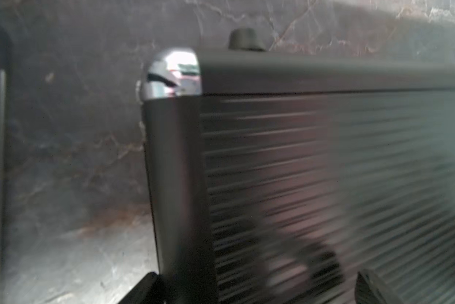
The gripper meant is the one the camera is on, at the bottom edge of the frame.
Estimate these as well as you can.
gripper tip distance to the black case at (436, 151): 11.1 cm.
